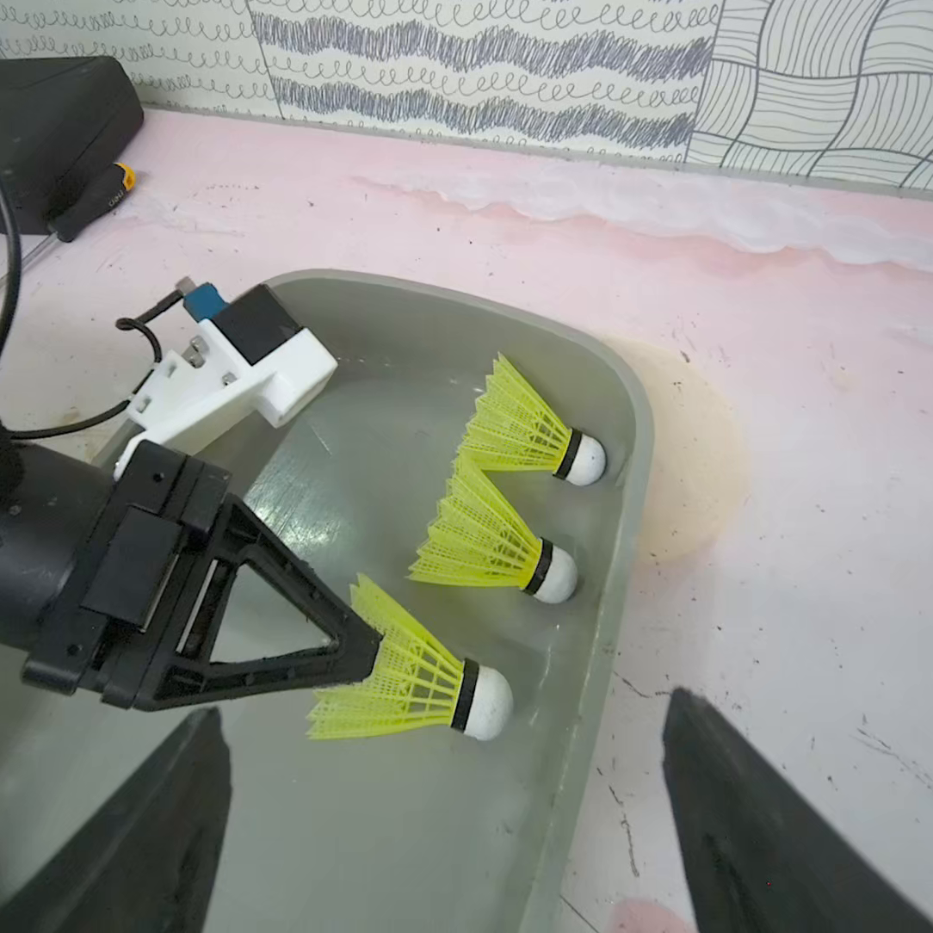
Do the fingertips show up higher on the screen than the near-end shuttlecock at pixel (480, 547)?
No.
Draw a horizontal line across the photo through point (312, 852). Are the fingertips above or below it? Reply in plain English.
The fingertips appear above point (312, 852) in the photo.
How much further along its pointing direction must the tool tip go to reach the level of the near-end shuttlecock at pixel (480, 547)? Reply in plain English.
That'd be 5.9 inches.
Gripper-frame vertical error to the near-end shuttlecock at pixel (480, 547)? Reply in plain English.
Move the gripper 3.5 inches down.
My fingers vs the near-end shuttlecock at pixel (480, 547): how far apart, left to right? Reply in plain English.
Roughly 0.6 inches right.
